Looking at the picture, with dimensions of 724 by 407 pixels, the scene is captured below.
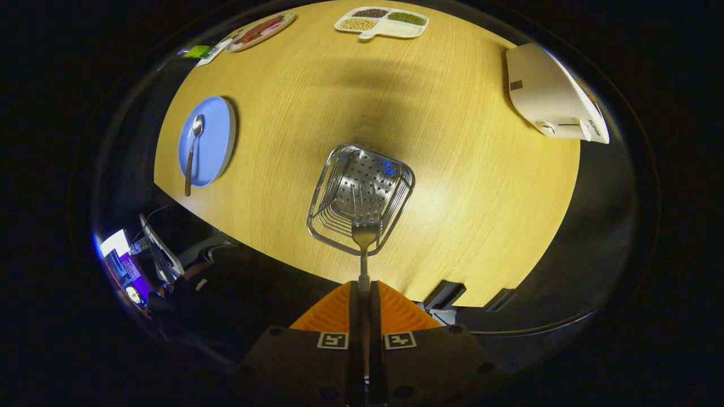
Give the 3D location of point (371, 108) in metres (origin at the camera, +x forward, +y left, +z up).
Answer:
(0.219, -0.007, 0.161)

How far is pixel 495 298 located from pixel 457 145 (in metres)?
0.368

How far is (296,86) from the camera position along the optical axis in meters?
0.215

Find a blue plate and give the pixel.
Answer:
(218, 132)

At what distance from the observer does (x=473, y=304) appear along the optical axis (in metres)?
0.307

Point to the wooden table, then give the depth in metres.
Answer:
(453, 169), 0.231 metres

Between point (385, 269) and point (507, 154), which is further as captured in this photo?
point (385, 269)

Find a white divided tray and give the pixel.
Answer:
(396, 26)

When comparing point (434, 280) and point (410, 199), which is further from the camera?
point (434, 280)

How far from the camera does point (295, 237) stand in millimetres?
302

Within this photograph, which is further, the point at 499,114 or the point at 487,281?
the point at 487,281

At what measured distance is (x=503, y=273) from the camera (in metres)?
0.270

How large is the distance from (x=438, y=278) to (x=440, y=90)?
0.349 meters

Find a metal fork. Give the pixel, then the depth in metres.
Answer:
(365,233), 0.164 metres

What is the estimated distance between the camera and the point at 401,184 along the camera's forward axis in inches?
9.26

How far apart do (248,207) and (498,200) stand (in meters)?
0.426

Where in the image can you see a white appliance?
(551, 96)

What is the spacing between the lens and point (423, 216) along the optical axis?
0.258 meters

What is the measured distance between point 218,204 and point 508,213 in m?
0.553

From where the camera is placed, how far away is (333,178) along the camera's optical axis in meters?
0.237

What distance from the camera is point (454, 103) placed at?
7.80 inches

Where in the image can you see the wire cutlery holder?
(334, 194)

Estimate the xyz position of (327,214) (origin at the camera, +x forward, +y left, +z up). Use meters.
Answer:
(0.266, 0.057, -0.006)
